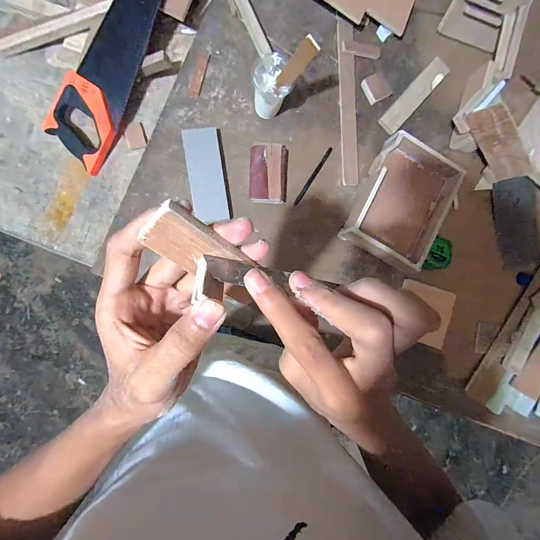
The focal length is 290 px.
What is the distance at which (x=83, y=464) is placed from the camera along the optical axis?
0.23 m

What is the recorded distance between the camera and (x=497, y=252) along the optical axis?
0.64 metres

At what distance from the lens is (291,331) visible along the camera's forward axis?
0.15 m

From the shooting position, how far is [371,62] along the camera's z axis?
59.4cm

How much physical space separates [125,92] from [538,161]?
873 mm

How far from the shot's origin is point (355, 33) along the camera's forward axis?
1.898ft

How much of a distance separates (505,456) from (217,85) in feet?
7.45

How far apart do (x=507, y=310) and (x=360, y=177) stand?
0.43m

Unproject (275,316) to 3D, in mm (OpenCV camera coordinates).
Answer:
(3, 25, 153)

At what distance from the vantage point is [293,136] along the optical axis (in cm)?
56.4

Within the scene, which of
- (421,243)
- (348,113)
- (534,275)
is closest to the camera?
(421,243)

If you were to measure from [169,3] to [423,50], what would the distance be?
1.680ft

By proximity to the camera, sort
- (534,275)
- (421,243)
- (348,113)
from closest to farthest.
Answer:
(421,243) → (348,113) → (534,275)

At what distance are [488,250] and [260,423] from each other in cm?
64.1

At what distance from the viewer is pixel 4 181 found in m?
0.54

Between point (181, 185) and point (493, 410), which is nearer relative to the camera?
point (181, 185)

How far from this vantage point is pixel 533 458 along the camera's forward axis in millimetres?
1644

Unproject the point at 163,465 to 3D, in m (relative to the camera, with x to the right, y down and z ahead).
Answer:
(-0.095, 0.175, 0.256)

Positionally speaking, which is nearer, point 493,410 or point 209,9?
point 209,9

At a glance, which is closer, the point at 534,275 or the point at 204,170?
the point at 204,170

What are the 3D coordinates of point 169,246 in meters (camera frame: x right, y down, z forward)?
(-0.058, -0.014, 0.164)

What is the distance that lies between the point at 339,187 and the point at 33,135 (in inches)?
23.65

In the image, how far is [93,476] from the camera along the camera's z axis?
249 millimetres
